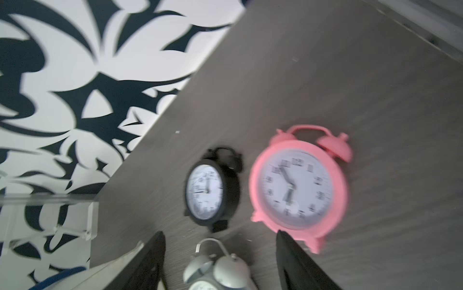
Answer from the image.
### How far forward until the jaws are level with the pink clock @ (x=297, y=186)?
Approximately 0.09 m.

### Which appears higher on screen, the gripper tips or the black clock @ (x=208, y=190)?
The black clock @ (x=208, y=190) is higher in the 2D image.

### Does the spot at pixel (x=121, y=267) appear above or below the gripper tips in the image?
In the image, the spot at pixel (x=121, y=267) is below the gripper tips.

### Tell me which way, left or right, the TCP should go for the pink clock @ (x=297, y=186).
Should be right.

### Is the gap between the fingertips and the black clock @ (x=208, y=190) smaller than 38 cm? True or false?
True

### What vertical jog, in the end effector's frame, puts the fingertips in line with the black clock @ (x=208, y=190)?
It's 0.10 m down in the gripper's frame.

